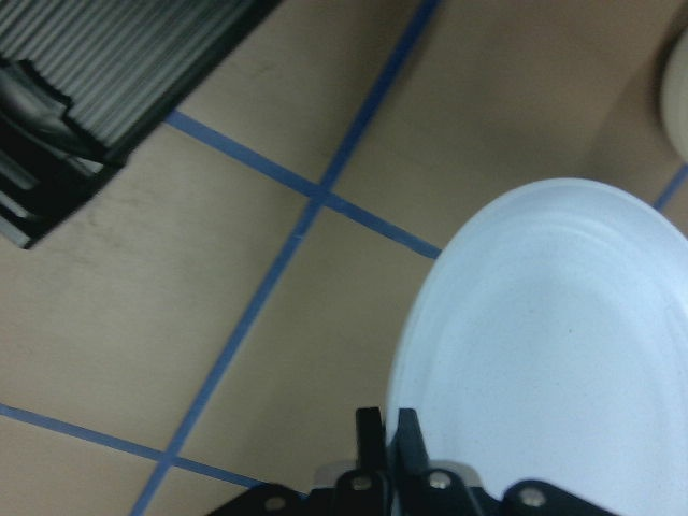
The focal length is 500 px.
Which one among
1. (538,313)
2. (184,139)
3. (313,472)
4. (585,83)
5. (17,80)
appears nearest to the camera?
(538,313)

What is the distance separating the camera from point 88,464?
0.38 m

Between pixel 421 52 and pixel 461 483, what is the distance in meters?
0.27

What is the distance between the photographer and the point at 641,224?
0.20 meters

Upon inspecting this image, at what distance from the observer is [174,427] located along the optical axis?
383 mm

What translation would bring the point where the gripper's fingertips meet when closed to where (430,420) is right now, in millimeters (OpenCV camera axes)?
(19, 4, 30)

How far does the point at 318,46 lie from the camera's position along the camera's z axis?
304 millimetres

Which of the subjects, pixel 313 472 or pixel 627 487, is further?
pixel 313 472

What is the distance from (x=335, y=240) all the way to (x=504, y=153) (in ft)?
0.44

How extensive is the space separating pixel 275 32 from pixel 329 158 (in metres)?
0.08

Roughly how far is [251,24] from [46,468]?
35.0cm

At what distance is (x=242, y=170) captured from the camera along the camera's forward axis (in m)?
0.32

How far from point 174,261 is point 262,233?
0.06m

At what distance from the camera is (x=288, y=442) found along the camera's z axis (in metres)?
0.41

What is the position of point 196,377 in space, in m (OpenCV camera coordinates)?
(-0.112, 0.088, 0.371)

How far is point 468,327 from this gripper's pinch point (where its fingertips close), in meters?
0.06

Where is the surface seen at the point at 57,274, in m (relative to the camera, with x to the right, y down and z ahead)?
(-0.189, 0.010, 0.325)

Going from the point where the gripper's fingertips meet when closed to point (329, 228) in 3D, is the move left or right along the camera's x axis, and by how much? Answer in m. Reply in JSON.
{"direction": "left", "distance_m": 0.025}

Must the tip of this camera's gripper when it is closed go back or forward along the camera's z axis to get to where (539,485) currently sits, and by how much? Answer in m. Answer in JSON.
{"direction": "back", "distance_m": 0.054}

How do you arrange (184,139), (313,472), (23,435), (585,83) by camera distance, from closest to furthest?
(184,139)
(585,83)
(23,435)
(313,472)

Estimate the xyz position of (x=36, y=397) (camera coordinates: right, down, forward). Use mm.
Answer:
(-221, 98, 354)

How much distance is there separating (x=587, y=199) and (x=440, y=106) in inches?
6.31

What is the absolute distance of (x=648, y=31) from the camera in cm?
33.3

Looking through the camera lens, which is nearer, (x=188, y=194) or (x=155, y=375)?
(x=188, y=194)

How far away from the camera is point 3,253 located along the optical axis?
314 mm

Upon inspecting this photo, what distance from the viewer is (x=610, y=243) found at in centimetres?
20.2

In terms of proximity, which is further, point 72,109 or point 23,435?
point 23,435
